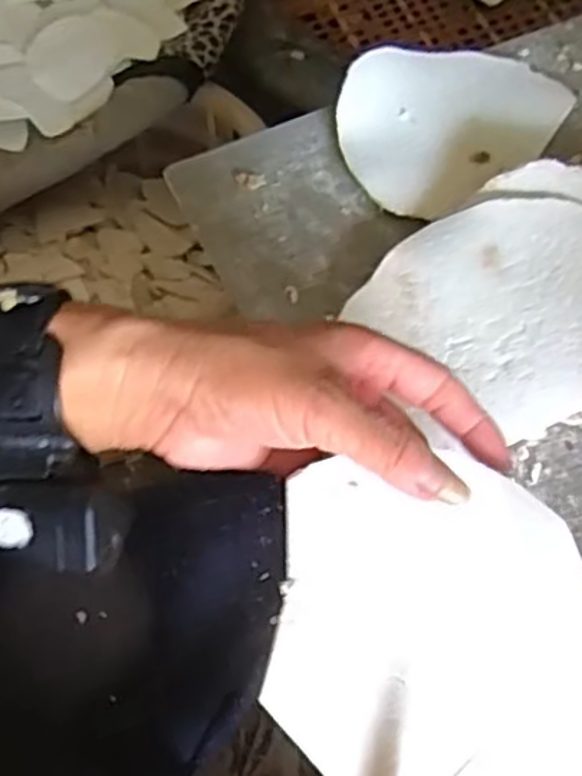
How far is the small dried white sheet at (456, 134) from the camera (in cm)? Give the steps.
Endpoints: (335, 104), (575, 103)
Physical size ~ 15.1 cm
Apparent size = sqrt((575 - 335)**2 + (104 - 103)**2) = 240 px
Focal length ~ 840 px
Distance from the camera = focal length * physical size / apparent size = 840 * 15.1 / 240 = 52.9 cm
